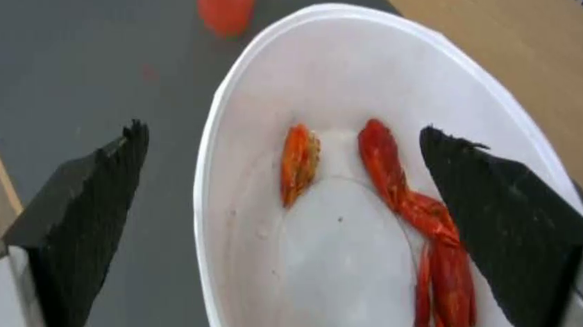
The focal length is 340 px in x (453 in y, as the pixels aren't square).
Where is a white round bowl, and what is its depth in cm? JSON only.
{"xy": [314, 278], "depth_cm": 25.7}
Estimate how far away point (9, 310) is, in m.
0.063
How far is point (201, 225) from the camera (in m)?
0.167
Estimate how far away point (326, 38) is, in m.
0.257
